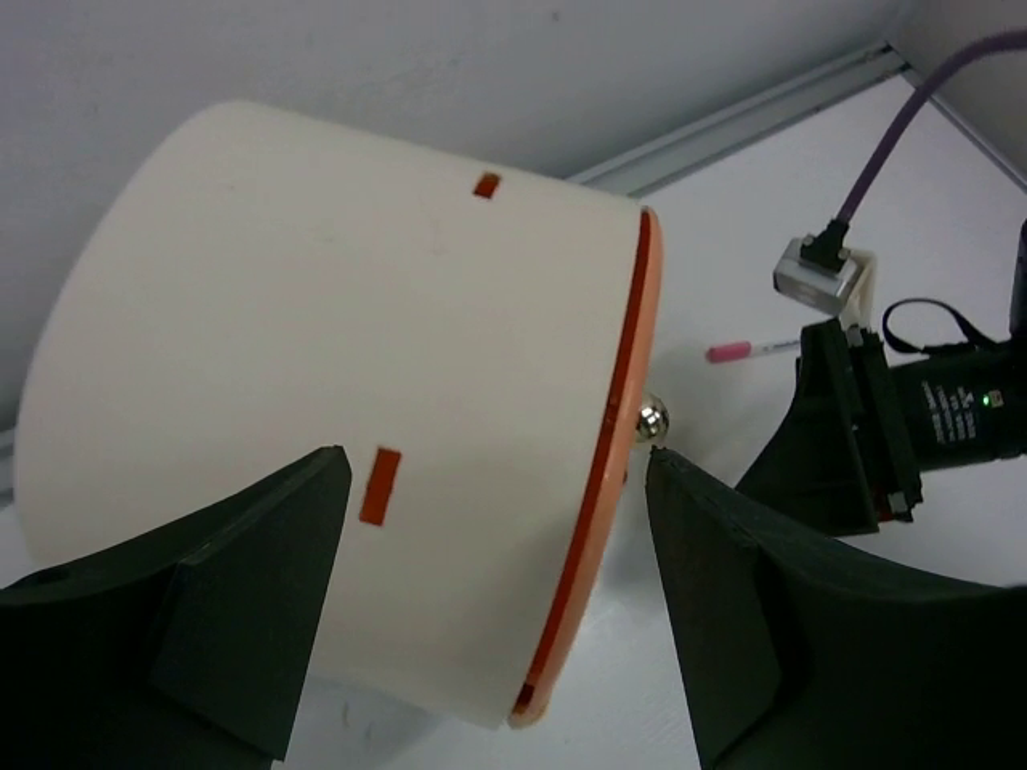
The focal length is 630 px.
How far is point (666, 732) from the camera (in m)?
0.381
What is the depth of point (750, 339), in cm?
49.9
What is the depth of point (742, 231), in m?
0.541
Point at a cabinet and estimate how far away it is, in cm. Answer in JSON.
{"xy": [323, 403], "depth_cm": 18.1}
